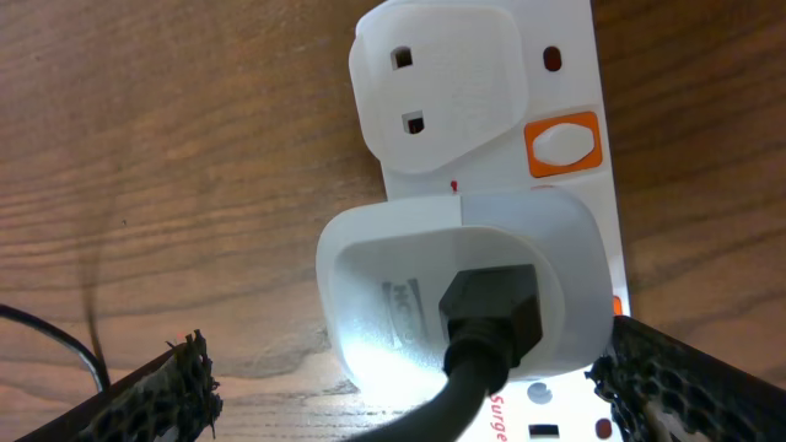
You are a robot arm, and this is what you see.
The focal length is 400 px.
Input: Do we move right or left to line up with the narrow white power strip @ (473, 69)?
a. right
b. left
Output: a
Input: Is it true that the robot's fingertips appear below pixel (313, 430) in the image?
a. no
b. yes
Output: a
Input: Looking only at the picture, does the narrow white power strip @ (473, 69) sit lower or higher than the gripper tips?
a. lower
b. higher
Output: b
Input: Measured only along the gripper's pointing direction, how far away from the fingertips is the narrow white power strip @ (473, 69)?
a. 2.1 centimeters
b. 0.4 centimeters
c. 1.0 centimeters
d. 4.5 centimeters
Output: d
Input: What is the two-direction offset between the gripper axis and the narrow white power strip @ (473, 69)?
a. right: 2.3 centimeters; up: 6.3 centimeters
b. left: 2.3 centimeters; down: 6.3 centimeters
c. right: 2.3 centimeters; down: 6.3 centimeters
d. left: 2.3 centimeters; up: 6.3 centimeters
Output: a
